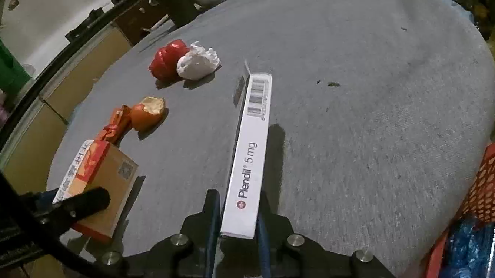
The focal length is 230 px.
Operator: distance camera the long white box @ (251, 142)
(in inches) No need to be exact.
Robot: Approximately 4 in
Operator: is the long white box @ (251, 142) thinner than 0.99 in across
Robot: Yes
